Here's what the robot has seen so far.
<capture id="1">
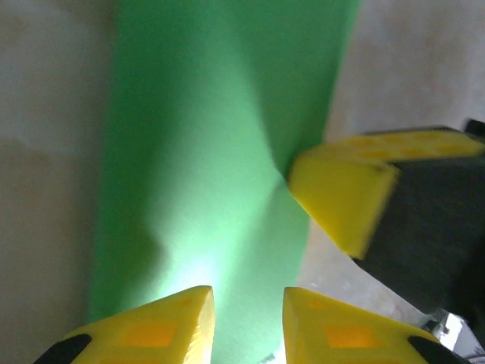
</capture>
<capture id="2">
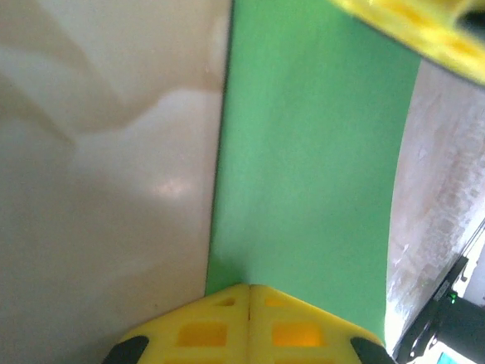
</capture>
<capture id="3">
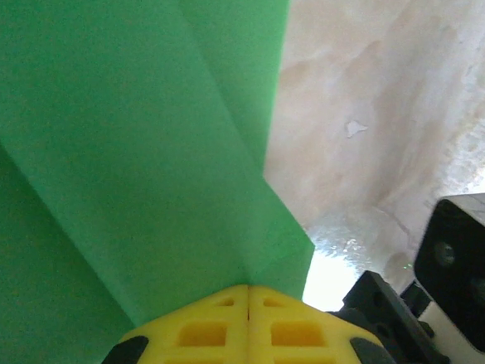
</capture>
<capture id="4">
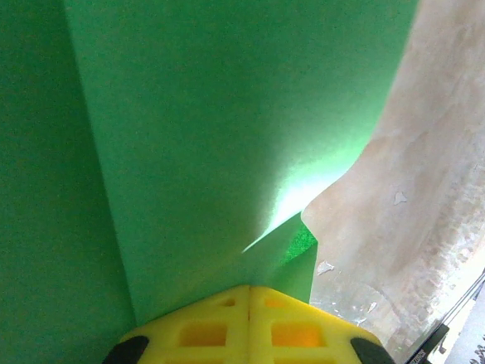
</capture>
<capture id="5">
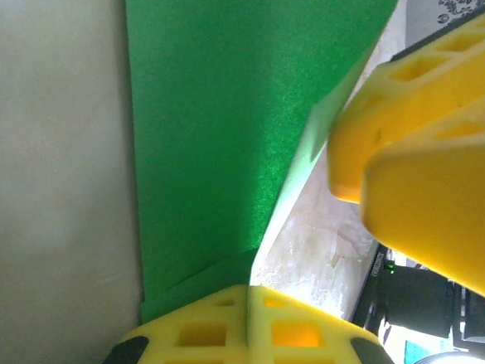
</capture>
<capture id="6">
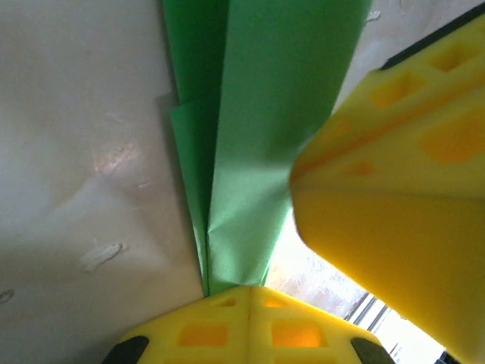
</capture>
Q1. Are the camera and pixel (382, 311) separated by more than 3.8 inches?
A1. Yes

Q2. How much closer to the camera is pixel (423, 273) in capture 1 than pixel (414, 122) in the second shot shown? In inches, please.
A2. 1.6 inches

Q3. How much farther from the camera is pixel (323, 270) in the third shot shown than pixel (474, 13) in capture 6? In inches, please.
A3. 3.6 inches

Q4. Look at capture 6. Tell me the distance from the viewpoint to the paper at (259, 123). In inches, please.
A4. About 2.7 inches

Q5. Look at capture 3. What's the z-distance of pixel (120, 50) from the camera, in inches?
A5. About 2.1 inches

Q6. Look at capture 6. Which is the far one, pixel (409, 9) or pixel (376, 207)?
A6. Pixel (409, 9)

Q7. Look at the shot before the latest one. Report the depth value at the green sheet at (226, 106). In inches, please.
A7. About 3.4 inches

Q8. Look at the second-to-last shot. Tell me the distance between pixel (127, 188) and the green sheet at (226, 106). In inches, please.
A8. About 1.3 inches

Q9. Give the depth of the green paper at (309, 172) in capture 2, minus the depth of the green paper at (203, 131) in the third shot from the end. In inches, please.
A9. 1.4 inches

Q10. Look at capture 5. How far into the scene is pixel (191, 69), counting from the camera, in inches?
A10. About 3.1 inches

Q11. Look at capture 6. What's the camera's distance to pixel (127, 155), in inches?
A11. About 2.2 inches

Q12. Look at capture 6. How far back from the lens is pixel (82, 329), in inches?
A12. About 2.4 inches

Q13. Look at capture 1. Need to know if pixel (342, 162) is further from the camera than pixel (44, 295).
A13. Yes

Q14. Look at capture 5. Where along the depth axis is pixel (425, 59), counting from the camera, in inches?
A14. About 3.0 inches

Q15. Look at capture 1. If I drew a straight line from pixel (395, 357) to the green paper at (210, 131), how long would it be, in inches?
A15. About 2.8 inches

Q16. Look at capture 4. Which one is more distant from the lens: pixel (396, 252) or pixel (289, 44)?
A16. Pixel (396, 252)

